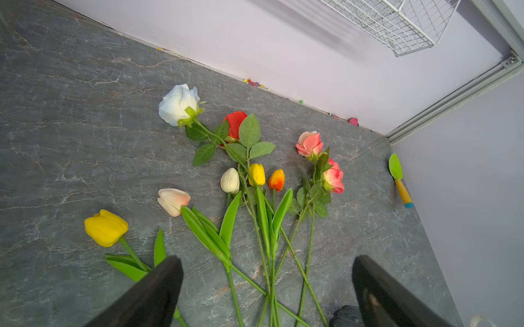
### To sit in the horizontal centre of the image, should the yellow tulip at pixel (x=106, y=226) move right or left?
right

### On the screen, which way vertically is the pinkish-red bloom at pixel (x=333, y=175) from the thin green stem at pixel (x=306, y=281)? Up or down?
up

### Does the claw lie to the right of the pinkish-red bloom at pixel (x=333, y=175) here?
no

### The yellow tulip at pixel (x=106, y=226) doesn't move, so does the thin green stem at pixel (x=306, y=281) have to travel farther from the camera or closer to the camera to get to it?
closer

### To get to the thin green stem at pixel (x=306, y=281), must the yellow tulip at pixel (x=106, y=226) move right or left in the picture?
right

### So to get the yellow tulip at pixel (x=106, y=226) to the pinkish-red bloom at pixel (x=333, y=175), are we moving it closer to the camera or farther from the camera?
farther

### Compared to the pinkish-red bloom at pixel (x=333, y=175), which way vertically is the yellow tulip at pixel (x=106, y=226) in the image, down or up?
down

